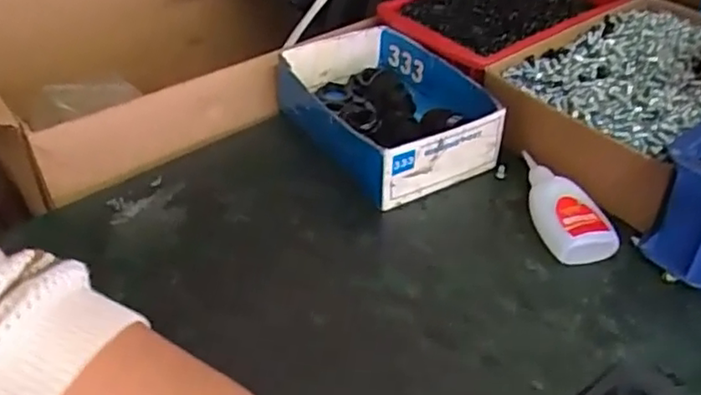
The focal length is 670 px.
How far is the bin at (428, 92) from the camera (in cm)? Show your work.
Opposite edges: (319, 39), (461, 181)
Real size ~ 15.6 cm
Apparent size = sqrt((461 - 319)**2 + (181 - 39)**2) = 201 px
Depth = focal length * real size / apparent size = 670 * 15.6 / 201 = 52.0 cm
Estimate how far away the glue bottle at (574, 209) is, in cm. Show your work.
Opposite edges: (521, 151), (612, 256)
Real size ~ 9.4 cm
Apparent size = sqrt((612 - 521)**2 + (256 - 151)**2) = 139 px
Depth = focal length * real size / apparent size = 670 * 9.4 / 139 = 45.3 cm
